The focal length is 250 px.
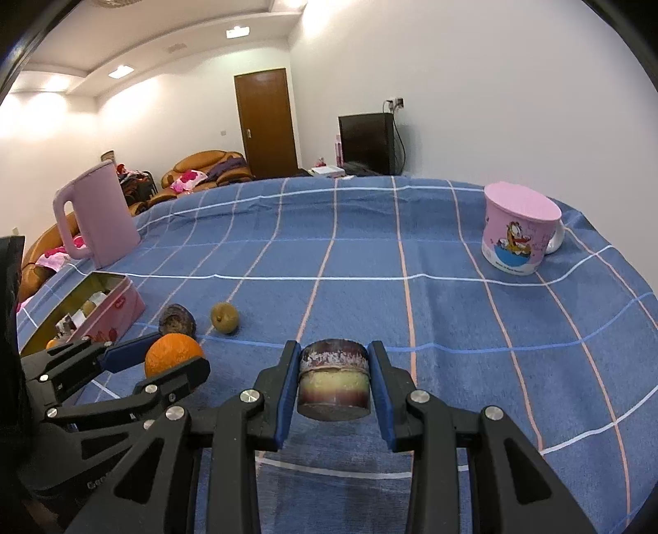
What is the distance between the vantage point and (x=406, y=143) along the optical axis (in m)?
1.40

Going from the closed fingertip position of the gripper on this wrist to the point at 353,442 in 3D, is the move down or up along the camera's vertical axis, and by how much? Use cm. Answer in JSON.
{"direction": "down", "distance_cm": 5.7}

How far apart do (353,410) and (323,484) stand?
60 millimetres

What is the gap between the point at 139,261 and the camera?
0.36 metres

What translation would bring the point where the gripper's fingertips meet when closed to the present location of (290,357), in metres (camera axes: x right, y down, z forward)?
(-0.019, -0.004, -0.026)

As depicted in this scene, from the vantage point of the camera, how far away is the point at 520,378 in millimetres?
139

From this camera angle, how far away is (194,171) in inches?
115.75

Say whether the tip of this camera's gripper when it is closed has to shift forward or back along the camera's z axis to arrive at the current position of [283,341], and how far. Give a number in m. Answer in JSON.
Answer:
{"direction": "forward", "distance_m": 0.070}

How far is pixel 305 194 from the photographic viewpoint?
0.37 metres

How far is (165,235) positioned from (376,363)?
500mm

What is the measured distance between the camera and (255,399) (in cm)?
7.5

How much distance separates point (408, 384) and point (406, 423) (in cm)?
2.0

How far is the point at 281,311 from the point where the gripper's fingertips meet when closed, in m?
0.11

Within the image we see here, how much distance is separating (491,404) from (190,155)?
4372 millimetres

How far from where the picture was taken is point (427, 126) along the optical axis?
3.802ft

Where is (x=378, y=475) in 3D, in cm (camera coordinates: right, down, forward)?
(2.6, 10.6, 10.7)

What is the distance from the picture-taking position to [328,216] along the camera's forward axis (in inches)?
14.29

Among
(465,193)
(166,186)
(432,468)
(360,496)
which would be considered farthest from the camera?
(166,186)

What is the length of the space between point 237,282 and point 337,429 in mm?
202

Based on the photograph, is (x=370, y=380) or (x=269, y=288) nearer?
(x=370, y=380)

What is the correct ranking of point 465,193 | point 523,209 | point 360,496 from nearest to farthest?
1. point 360,496
2. point 523,209
3. point 465,193

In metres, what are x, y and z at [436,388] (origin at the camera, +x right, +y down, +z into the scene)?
(0.068, 0.069, 0.144)

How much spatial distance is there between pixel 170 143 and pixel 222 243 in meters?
4.30

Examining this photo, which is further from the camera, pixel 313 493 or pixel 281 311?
pixel 281 311

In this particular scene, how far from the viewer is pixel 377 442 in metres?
0.12

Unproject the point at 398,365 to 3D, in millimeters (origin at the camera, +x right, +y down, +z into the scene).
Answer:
(46, 58, 165)

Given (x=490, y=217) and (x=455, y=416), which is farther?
(x=490, y=217)
